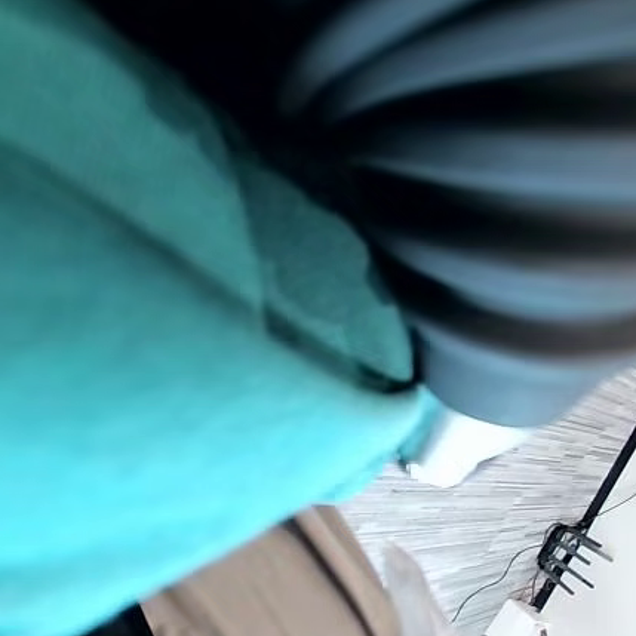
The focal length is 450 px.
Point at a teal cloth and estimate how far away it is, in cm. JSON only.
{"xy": [40, 405], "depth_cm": 5.4}
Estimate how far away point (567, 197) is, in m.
0.061
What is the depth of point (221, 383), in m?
0.063
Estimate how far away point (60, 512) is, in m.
0.061
